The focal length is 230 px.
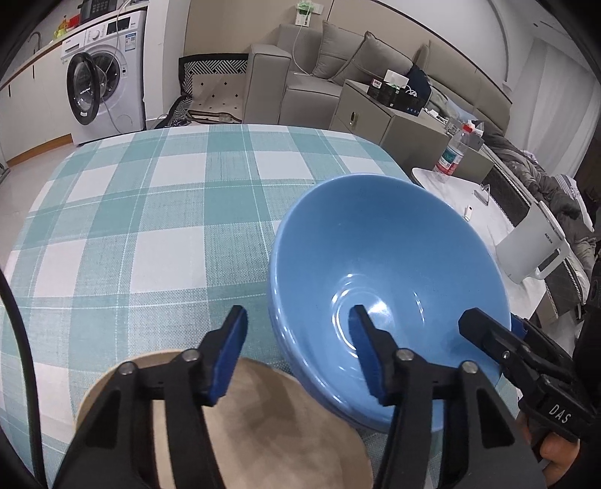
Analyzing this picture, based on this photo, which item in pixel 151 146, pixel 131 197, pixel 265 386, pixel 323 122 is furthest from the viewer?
pixel 323 122

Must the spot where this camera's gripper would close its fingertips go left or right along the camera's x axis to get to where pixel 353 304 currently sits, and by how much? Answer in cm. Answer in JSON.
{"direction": "right", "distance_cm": 4.5}

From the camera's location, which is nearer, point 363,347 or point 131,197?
point 363,347

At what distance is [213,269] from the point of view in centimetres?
20.2

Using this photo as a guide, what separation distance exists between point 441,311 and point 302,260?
0.13 metres

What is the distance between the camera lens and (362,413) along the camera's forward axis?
0.226 feet

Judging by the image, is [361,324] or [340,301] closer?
[361,324]

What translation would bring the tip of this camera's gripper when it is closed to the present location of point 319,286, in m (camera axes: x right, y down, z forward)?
(0.015, -0.009, 0.032)

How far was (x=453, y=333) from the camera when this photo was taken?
14.4 centimetres

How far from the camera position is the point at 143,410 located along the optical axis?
52 mm

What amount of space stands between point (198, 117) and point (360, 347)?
1.68m

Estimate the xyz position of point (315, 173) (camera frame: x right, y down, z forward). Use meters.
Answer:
(0.024, -0.113, 0.328)

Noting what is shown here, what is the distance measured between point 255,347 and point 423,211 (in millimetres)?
174

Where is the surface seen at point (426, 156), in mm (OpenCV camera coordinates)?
(469, -345, 705)

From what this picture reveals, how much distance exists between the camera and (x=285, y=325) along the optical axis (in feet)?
0.29

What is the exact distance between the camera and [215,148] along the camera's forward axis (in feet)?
1.05

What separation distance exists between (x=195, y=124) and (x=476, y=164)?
1.59 meters

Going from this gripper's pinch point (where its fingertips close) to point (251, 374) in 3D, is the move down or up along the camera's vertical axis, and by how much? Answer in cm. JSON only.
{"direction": "down", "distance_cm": 4.2}

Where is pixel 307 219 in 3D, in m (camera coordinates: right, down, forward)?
(0.005, -0.018, 0.138)

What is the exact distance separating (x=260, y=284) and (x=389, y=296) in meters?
0.12

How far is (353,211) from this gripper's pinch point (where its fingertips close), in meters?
0.08

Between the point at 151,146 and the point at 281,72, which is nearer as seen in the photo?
the point at 151,146

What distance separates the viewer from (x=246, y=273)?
207 mm

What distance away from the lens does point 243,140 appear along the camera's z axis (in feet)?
1.14

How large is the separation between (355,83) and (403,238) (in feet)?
3.03

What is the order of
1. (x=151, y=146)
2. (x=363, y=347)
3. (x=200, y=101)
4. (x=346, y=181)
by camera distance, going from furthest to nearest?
1. (x=200, y=101)
2. (x=151, y=146)
3. (x=346, y=181)
4. (x=363, y=347)

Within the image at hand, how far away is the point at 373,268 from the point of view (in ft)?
0.63
